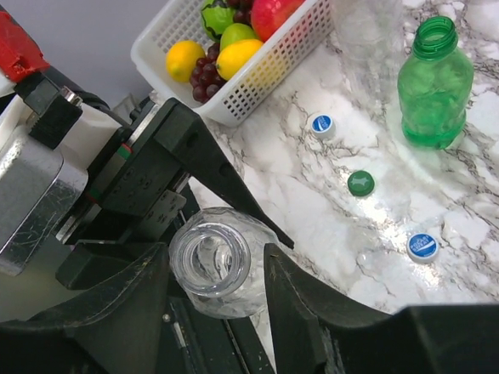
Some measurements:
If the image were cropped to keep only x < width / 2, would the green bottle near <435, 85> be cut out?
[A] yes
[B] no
A
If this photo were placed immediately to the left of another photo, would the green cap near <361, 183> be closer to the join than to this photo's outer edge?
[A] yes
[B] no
A
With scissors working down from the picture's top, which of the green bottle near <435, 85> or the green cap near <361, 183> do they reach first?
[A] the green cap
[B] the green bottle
B
